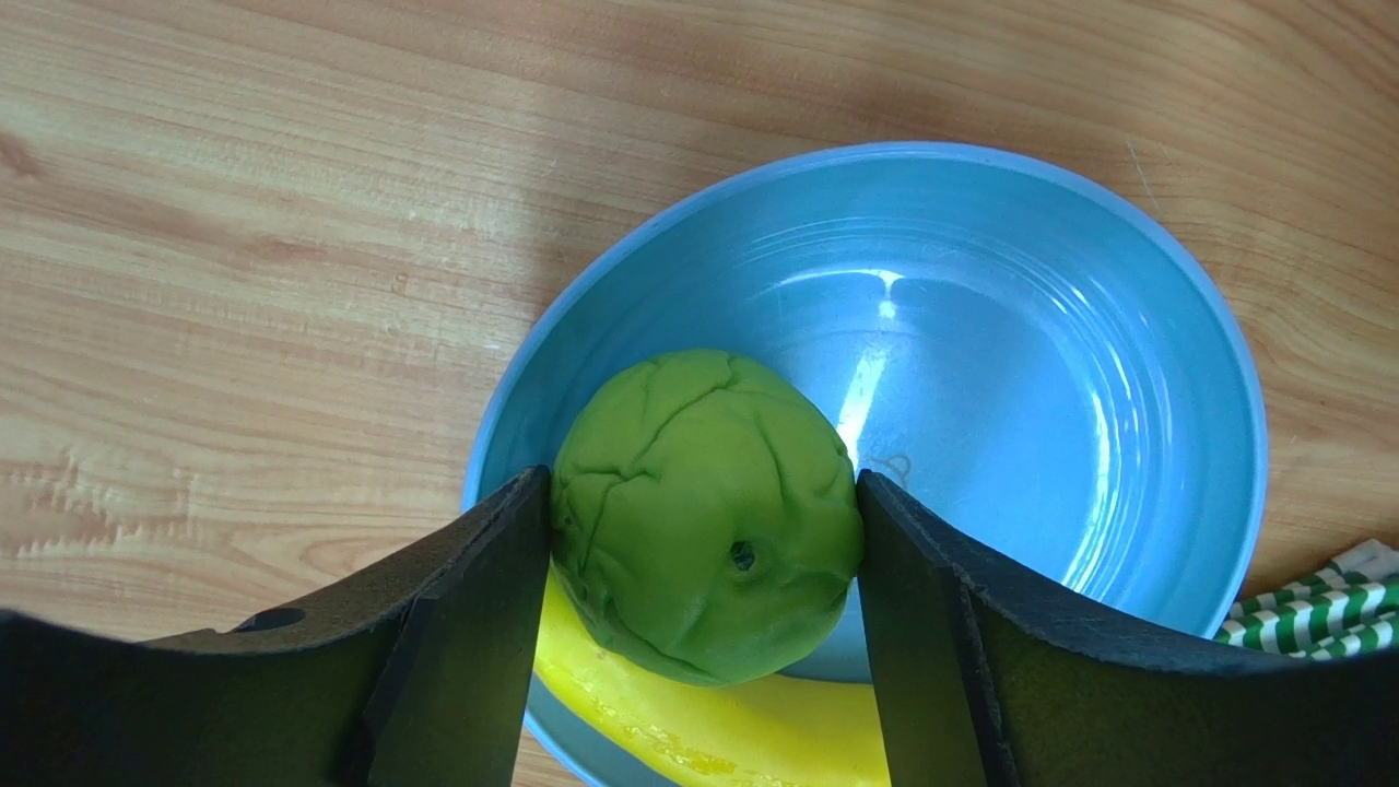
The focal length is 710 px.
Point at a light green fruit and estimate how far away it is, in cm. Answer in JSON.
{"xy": [706, 526], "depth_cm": 12.1}
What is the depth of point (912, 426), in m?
0.189
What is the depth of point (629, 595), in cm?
12.4
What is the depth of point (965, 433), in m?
0.191
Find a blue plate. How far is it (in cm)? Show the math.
Position in the image: (1068, 330)
Opposite edges: (560, 296), (1263, 422)
Size in the image = √((1263 − 560)² + (422 − 296)²) = 714 px
Real size ≈ 16.6 cm
Distance from the camera = focal length × real size ÷ size in the image = 710 × 16.6 ÷ 714 = 16.5 cm
